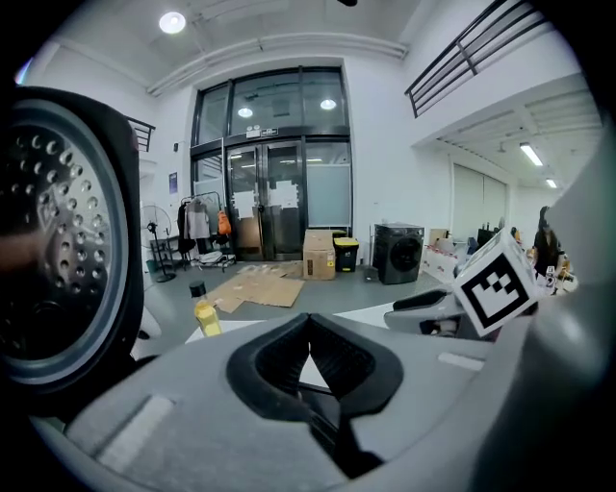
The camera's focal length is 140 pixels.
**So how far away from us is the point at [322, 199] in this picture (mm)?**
~2795 mm

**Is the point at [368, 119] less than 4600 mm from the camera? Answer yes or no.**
yes

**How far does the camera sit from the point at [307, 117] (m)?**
~2.359 m

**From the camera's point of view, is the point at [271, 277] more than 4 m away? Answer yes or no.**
no

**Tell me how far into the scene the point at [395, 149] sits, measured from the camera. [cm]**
~217.2 cm

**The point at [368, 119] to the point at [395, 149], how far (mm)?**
~752 mm

